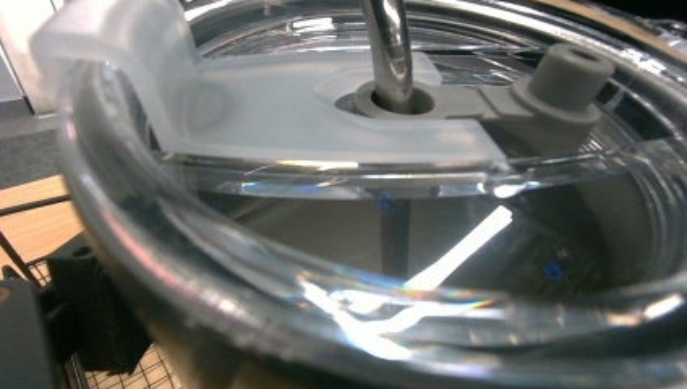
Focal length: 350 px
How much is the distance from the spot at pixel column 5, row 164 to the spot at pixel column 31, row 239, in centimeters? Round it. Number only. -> 123
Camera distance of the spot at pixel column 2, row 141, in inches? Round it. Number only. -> 49
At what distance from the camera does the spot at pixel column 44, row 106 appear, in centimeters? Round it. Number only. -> 144
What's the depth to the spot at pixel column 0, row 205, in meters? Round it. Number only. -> 0.33
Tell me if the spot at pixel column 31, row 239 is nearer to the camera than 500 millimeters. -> yes
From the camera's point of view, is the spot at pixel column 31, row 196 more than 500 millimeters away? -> no
